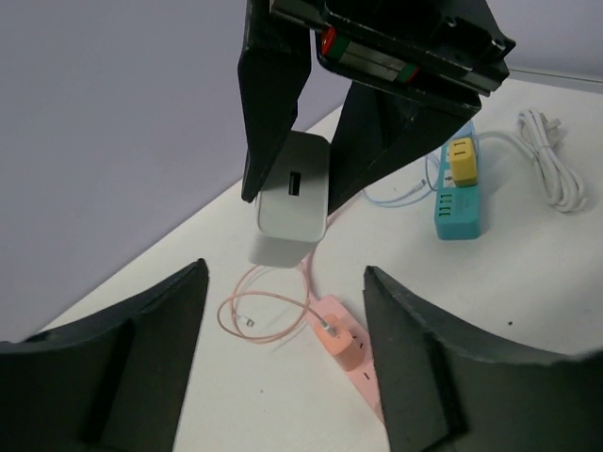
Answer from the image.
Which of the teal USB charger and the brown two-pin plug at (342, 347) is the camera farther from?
The teal USB charger
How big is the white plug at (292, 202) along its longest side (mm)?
67 mm
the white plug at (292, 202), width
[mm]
31 mm
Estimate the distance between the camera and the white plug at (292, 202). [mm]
160 mm
